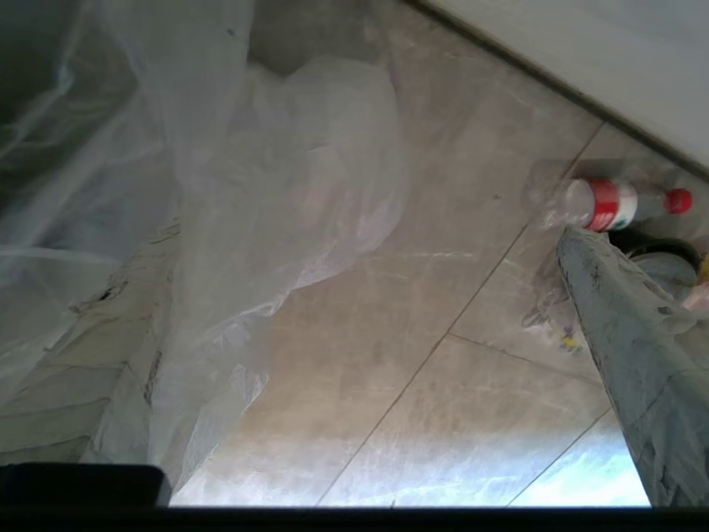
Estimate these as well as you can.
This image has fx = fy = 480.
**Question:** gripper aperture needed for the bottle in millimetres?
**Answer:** 63

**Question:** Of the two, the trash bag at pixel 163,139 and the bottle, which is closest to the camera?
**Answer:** trash bag

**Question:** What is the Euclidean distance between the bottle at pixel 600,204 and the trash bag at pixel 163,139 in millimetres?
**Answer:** 522

